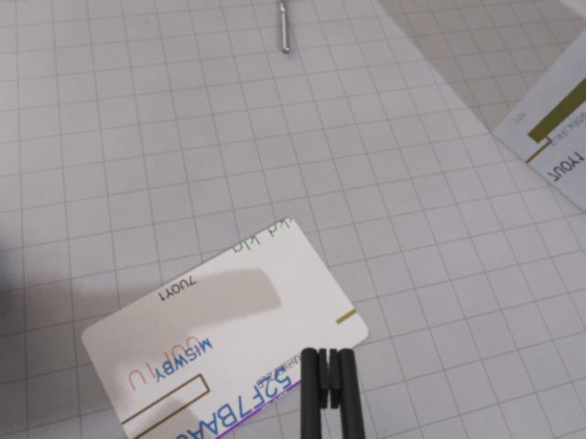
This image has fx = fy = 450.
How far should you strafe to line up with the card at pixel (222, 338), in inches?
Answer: Should be 1.4 in to the left.
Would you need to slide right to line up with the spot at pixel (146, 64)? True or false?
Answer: False
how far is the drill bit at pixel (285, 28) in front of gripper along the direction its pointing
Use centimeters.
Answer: I'd say 13.6 cm.
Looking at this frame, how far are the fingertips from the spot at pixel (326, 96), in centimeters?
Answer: 12.0 cm from the fingertips.
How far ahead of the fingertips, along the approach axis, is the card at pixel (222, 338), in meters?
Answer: 0.018 m.
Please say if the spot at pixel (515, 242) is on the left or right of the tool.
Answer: Right, no doubt.
